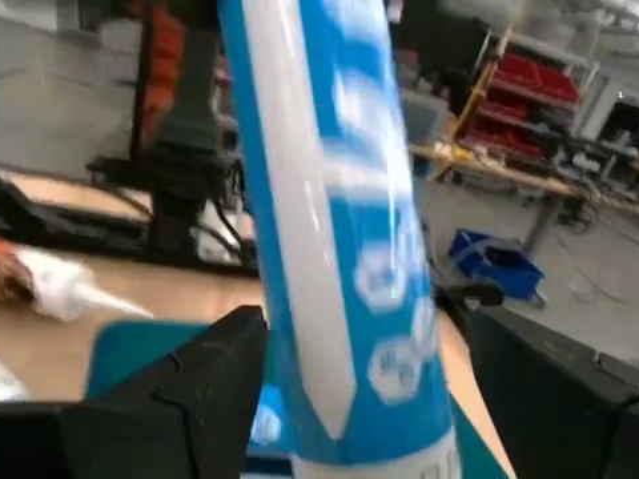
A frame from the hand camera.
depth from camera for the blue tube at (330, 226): From the viewpoint of this photo, the blue tube at (330, 226) is 9.5 centimeters away.
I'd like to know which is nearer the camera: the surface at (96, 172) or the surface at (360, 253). Depth-wise, of the surface at (96, 172) and the surface at (360, 253), the nearer is the surface at (360, 253).
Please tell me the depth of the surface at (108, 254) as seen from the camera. In this image, the depth of the surface at (108, 254) is roughly 46.2 centimeters.
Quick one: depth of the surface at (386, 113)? Judging by eye, the surface at (386, 113) is 10.3 centimeters from the camera.
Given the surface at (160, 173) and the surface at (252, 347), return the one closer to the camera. Of the surface at (160, 173) and the surface at (252, 347), nearest the camera position is the surface at (252, 347).
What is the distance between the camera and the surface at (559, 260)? Measured from the camera, the surface at (559, 260) is 338.5 centimeters away.
